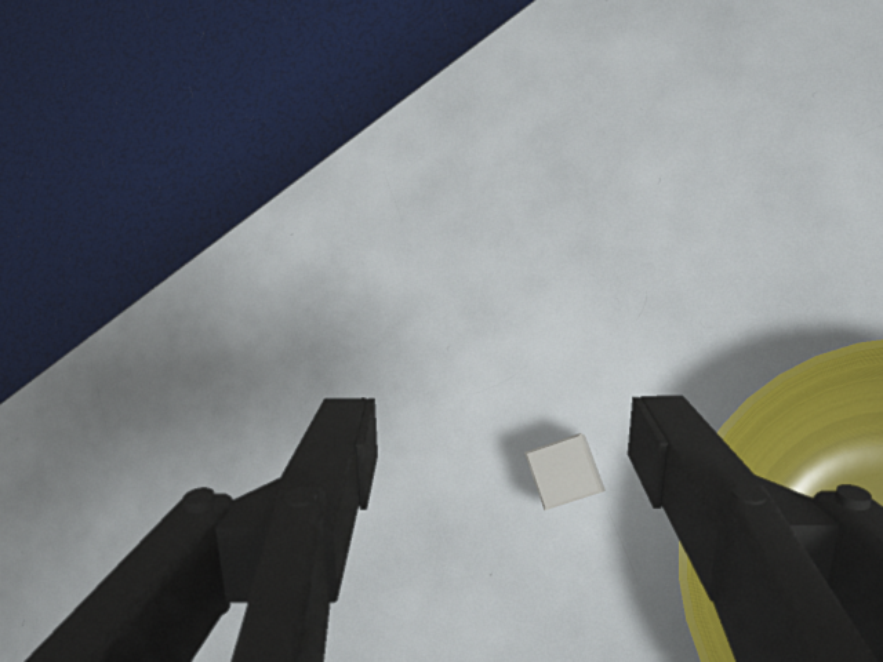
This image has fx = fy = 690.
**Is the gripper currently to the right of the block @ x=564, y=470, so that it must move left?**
Nope

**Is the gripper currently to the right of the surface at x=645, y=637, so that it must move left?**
Nope

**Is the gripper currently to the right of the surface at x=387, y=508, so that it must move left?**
Yep

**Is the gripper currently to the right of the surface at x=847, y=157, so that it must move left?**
Nope

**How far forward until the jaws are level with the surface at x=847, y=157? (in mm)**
192 mm

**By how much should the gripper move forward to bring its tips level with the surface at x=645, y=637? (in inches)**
4.2 in

